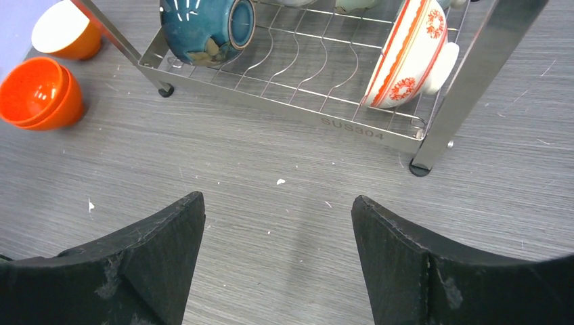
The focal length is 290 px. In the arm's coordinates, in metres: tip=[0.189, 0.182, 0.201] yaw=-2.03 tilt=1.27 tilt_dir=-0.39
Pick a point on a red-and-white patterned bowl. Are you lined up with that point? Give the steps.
Red-and-white patterned bowl: pixel (417, 59)
Spot straight below the gripper: (322, 246)
Offset right in the picture ≈ 0.100 m
Offset up in the picture ≈ 0.131 m
Picture right, in the arm's axes = (cos(yaw), sin(yaw)) = (cos(-2.03), sin(-2.03)) = (-0.443, -0.896)
Picture up, in the arm's axes = (-sin(yaw), cos(yaw)) = (0.896, -0.443)
Move = offset right × picture right + offset up × picture up = 0.100 × (-0.443, -0.896) + 0.131 × (0.896, -0.443) = (0.073, -0.148) m
New position = tip + move = (0.189, 0.182) + (0.073, -0.148) = (0.262, 0.034) m
Length of the move = √(0.073² + (-0.148)²) = 0.165 m
Lined up (within 0.02 m)? 0.165 ≥ 0.02, so no
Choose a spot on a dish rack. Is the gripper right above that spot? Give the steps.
Dish rack: pixel (269, 81)
Spot straight below the gripper: (322, 246)
Offset right in the picture ≈ -0.062 m
Offset up in the picture ≈ 0.231 m
Picture right, in the arm's axes = (cos(yaw), sin(yaw)) = (cos(-2.03), sin(-2.03)) = (-0.443, -0.896)
Picture up, in the arm's axes = (-sin(yaw), cos(yaw)) = (0.896, -0.443)
Move = offset right × picture right + offset up × picture up = -0.062 × (-0.443, -0.896) + 0.231 × (0.896, -0.443) = (0.234, -0.047) m
New position = tip + move = (0.189, 0.182) + (0.234, -0.047) = (0.423, 0.135) m
Length of the move = √(0.234² + (-0.047)²) = 0.239 m
Lined up (within 0.02 m)? 0.239 ≥ 0.02, so no
